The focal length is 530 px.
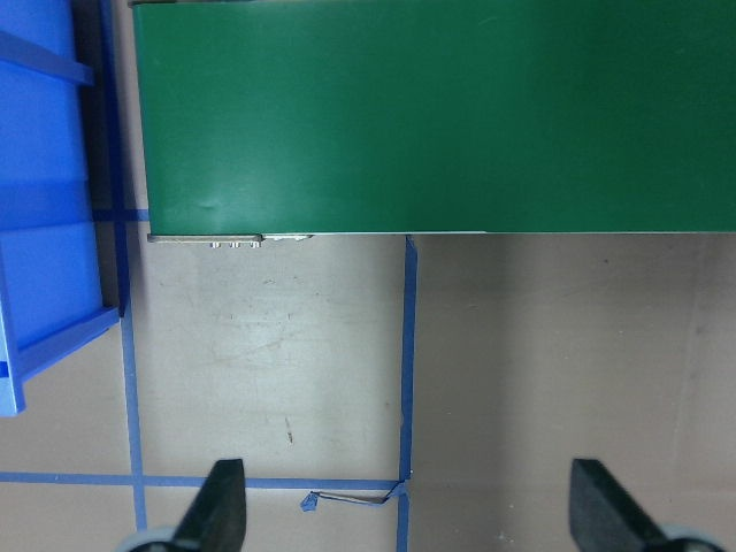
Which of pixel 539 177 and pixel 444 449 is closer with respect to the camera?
pixel 539 177

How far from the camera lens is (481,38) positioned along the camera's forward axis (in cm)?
34.2

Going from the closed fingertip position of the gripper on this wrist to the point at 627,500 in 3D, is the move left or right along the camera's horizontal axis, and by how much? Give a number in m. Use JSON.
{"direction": "right", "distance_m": 0.046}

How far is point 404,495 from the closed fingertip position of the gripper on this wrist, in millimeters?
347

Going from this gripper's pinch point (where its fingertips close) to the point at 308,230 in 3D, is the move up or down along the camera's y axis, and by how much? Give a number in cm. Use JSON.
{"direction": "up", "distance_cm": 9.0}

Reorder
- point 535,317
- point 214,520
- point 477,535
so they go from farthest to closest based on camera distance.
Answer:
1. point 477,535
2. point 535,317
3. point 214,520

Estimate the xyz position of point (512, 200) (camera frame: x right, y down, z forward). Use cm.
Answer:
(9.5, -5.2, 36.0)

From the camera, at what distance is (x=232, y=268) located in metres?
0.441

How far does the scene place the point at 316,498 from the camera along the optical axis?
1.572 feet

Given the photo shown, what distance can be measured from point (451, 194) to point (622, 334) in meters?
0.208

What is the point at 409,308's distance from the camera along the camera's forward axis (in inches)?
17.58

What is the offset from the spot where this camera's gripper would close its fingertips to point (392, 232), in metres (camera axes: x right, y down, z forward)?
(0.002, -0.088, 0.203)

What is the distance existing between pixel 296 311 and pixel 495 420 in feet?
0.646

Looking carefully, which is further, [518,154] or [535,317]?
[535,317]

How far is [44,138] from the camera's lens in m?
0.364

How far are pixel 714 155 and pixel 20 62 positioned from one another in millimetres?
447

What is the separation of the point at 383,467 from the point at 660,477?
0.809 feet

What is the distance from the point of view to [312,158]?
1.170ft

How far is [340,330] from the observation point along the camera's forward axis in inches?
17.74

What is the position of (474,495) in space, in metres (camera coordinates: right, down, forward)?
(0.093, 0.194, 0.478)

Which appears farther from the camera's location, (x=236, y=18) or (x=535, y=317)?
(x=535, y=317)

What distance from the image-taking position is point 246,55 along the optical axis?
1.131ft

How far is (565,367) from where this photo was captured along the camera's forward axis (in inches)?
17.90

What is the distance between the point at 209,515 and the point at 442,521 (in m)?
0.417

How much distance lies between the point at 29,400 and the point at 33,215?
202 millimetres

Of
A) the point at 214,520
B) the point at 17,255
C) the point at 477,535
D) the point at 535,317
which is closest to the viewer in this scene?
the point at 214,520

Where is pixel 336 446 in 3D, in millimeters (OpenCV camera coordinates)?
(-31, 149, 470)
